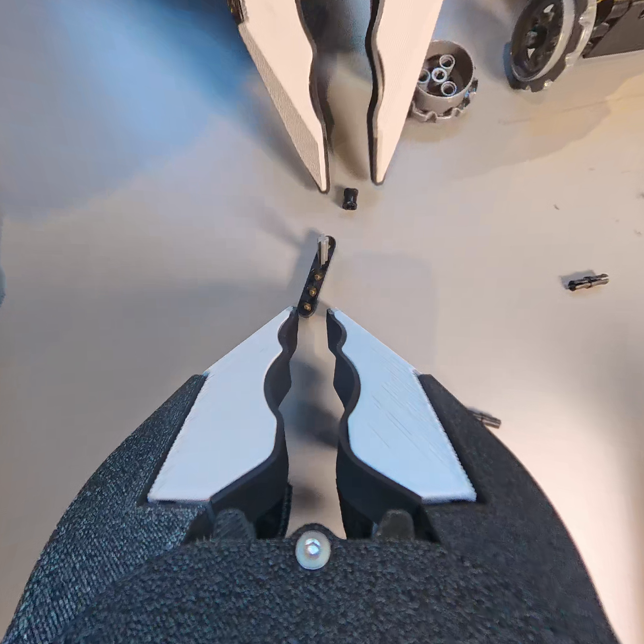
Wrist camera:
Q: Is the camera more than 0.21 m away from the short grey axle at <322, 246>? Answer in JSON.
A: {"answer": false}
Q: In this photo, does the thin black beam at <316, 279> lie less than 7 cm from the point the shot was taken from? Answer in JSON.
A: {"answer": false}
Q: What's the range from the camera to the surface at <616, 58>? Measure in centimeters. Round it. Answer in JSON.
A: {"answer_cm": 18}
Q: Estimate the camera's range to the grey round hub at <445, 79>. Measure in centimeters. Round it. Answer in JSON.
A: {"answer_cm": 16}
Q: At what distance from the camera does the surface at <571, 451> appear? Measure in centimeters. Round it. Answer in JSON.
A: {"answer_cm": 15}
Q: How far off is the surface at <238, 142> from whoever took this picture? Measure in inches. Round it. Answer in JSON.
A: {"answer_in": 7}
